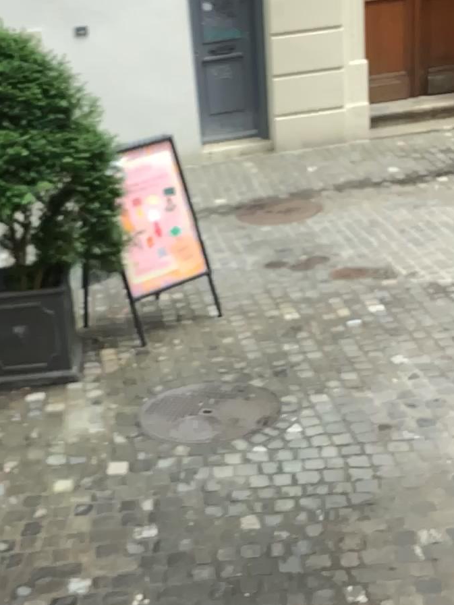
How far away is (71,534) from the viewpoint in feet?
14.6

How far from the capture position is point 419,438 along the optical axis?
491 centimetres

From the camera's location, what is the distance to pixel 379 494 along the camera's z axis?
4535 millimetres

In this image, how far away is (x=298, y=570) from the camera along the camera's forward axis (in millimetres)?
4116
